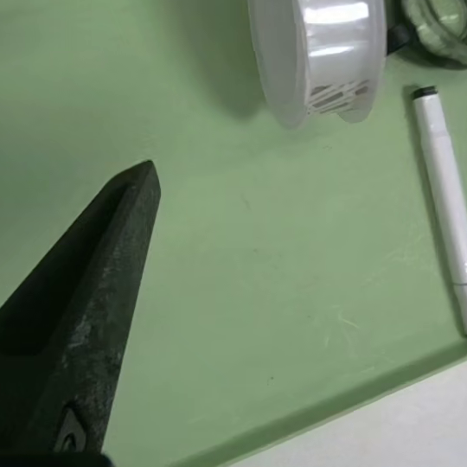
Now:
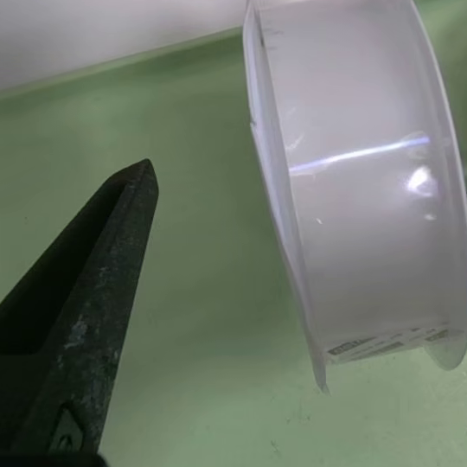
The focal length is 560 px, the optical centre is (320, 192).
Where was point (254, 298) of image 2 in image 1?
[235, 111]
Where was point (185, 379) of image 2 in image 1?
[191, 162]
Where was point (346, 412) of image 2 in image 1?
[296, 184]
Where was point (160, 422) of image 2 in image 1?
[175, 190]
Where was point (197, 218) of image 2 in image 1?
[196, 57]
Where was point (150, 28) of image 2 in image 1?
out of view
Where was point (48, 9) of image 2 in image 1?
out of view
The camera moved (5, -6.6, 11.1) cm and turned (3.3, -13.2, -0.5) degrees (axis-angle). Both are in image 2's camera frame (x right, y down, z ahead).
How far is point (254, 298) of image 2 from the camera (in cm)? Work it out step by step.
Same point in image 1: (235, 111)
Lens distortion: small
With the camera's turn undone = (235, 111) rotated by (-3.3, 13.2, 0.5) degrees = (365, 144)
Parallax in y = 144 - 298 = -154 px
Pixels from centre = 144 - 192 = -48 px
Depth = (focal length * move down - pixels from centre * move ahead) / parallax = (560 * (-6.6) - (-48) * 11.1) / (-154) = (-3696 - (-532.8)) / (-154) = -3163.2 / (-154) = 20.5 cm
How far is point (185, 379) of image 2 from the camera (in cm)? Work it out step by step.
Same point in image 1: (191, 162)
Lens distortion: small
With the camera's turn undone = (191, 162) rotated by (-3.3, 13.2, 0.5) degrees = (322, 194)
Parallax in y = 194 - 379 = -185 px
Pixels from centre = 194 - 192 = 2 px
Depth = (focal length * move down - pixels from centre * move ahead) / parallax = (560 * (-6.6) - 2 * 11.1) / (-185) = (-3696 - 22.2) / (-185) = -3718.2 / (-185) = 20.1 cm
